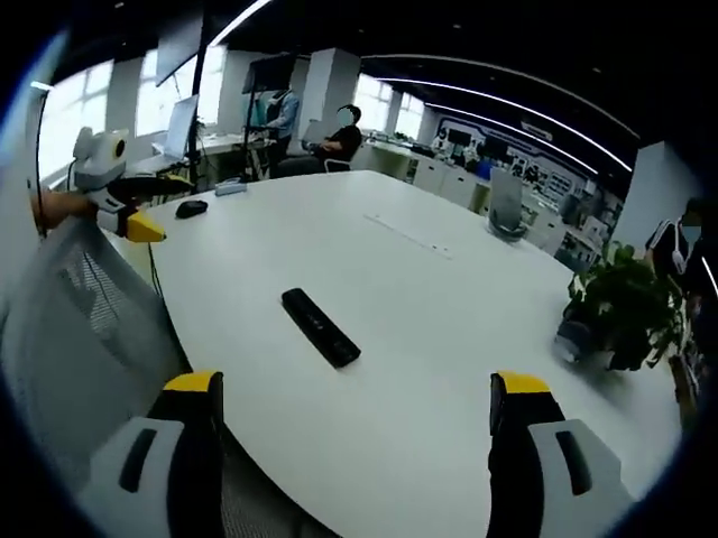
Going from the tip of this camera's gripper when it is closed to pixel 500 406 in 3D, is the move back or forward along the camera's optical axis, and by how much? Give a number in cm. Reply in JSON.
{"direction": "back", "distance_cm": 5.3}

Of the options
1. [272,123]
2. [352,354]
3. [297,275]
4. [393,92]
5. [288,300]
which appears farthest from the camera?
[393,92]

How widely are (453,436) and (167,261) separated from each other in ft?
1.893

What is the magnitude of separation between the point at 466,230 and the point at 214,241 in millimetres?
790

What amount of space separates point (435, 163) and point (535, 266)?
2.246 meters

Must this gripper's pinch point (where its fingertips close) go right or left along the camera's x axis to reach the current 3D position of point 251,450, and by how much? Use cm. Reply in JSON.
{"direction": "left", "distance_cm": 11.9}

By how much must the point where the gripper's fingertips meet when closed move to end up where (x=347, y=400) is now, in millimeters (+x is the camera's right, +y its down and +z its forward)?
(-23, 98, 120)

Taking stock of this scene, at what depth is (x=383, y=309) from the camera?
1.267ft

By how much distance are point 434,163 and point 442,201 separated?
72.12 inches

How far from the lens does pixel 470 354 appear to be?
1.082 ft

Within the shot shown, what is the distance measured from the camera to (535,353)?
13.34 inches

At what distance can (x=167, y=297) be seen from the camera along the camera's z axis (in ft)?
1.001

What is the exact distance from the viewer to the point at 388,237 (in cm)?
61.3

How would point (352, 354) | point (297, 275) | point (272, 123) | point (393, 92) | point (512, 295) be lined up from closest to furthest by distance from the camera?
point (352, 354) < point (297, 275) < point (512, 295) < point (272, 123) < point (393, 92)

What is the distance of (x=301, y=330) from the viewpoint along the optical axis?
1.061 feet

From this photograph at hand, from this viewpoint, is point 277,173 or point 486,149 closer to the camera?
point 277,173

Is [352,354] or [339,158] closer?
[352,354]

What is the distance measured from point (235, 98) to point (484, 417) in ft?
15.277

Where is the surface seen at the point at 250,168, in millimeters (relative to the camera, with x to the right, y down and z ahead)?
(-1102, -1054, 2121)

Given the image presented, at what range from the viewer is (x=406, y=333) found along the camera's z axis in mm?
352

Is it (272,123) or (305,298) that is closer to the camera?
(305,298)

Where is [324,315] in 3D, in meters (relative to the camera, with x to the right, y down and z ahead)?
(-0.047, 0.067, 0.339)

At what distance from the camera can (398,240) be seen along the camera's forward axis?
0.605 metres

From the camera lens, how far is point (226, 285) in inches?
14.29

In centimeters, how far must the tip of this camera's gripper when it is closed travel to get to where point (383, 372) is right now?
18.1

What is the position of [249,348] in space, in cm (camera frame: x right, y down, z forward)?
(-14.2, 10.4, 27.9)

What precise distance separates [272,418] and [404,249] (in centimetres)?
46.8
